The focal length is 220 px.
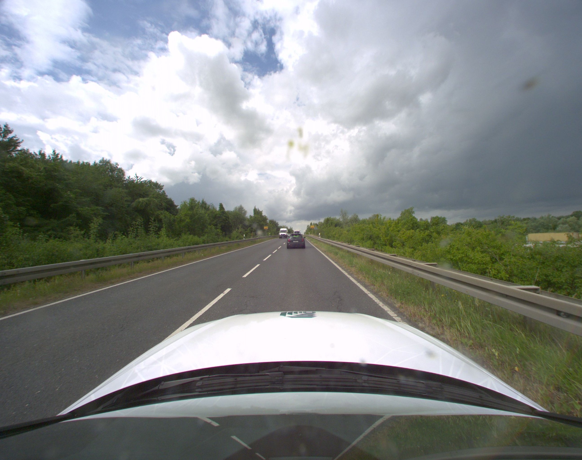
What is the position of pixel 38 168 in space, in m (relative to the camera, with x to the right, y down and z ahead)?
(-23.23, -5.37, 19.70)

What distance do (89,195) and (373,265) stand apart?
31274mm

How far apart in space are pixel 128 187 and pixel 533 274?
149 feet

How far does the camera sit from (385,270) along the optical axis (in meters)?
6.77

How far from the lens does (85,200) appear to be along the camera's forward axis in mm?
21717

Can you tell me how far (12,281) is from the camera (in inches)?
193

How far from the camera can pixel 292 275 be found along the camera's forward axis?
7574mm

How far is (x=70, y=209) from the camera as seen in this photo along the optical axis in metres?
19.8

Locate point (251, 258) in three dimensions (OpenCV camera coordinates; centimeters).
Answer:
(-260, 175, 1293)

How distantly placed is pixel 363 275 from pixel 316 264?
3.38 m

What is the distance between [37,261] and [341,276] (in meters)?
10.4

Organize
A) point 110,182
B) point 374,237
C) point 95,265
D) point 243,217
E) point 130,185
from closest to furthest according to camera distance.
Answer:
point 95,265
point 374,237
point 110,182
point 130,185
point 243,217

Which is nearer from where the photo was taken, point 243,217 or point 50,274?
point 50,274

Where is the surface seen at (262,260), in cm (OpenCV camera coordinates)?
(-177, 171, 1182)

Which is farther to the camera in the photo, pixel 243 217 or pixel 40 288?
pixel 243 217

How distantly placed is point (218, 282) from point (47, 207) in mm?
24105

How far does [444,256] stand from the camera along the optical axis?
704 cm

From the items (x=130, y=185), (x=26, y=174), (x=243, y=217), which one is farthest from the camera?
(x=243, y=217)

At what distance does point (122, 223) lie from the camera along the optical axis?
29.6m

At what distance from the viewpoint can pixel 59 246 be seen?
326 inches

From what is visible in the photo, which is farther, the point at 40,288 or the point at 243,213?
the point at 243,213

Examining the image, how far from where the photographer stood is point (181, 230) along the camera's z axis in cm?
2207

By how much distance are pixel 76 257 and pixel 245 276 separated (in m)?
7.52
